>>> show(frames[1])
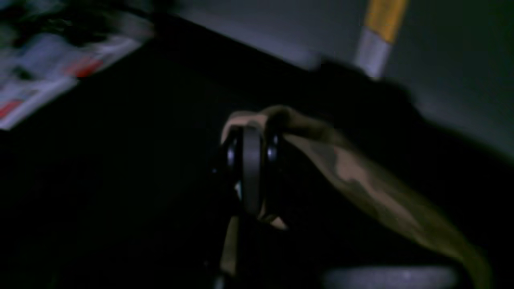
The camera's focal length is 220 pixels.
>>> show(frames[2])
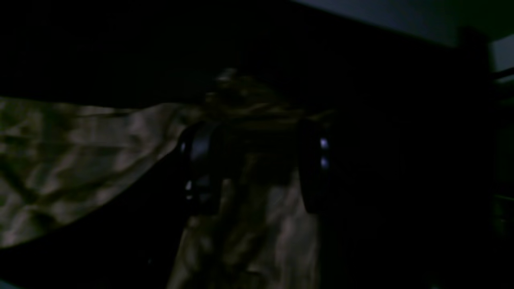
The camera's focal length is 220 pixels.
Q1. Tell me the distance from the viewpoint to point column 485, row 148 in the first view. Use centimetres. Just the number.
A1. 40.1

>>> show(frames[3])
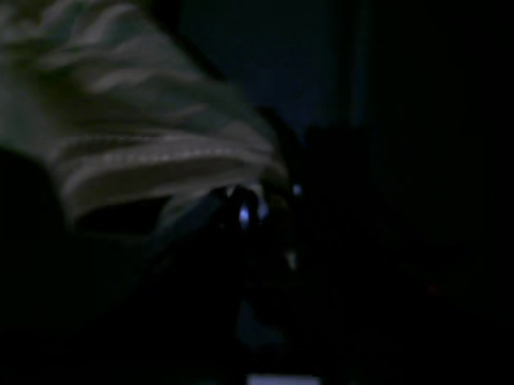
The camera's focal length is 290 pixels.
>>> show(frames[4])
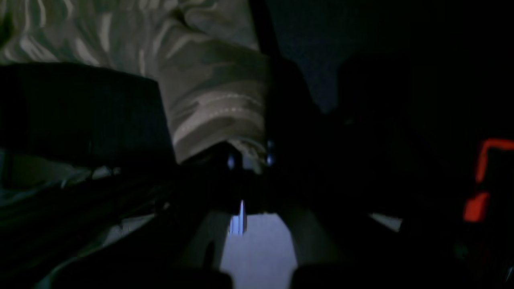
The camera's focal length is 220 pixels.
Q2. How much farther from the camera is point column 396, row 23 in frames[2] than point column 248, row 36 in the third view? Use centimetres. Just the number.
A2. 23.9

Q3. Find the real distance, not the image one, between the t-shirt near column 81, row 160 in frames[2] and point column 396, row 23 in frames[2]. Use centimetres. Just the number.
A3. 54.7

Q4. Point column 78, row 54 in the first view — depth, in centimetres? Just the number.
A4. 61.0

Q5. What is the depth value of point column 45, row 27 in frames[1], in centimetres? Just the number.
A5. 63.8

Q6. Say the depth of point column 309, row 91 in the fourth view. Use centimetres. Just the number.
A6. 15.1

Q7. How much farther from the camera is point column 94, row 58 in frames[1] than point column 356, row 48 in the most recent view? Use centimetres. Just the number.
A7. 45.8

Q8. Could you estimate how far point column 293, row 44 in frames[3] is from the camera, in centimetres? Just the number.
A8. 16.3

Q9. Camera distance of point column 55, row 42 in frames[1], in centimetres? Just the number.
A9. 64.0

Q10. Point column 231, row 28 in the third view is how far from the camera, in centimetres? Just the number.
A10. 16.4

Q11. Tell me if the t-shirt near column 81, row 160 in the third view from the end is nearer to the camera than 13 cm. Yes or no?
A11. No

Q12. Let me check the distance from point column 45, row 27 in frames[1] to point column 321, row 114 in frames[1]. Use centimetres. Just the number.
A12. 83.1

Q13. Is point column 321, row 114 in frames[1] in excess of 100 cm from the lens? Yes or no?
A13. No

